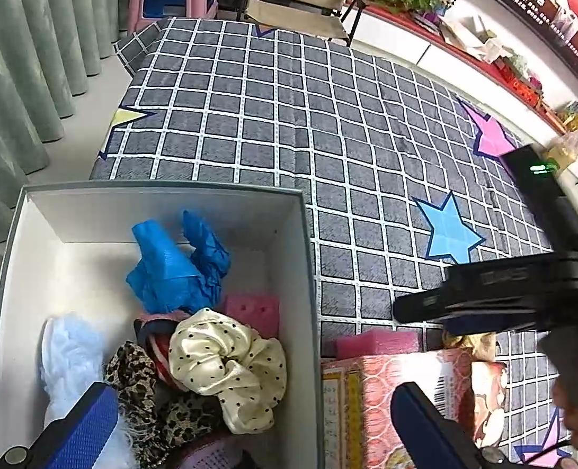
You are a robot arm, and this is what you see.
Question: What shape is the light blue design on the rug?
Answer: A five-pointed star

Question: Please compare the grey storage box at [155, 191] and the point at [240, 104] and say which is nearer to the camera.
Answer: grey storage box at [155, 191]

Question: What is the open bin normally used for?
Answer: It is used for storing and carrying items.

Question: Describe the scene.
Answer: An open pale bin holding several bunched fabric items, in blue, cream and animal print, sits on a dark rug with a white grid and colourful stars. A red patterned box stands to its right, with a pink item behind it. Blue gripper tips show at the bottom, and a blurry black device is at the right edge.

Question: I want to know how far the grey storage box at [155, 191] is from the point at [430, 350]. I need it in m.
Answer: 0.311

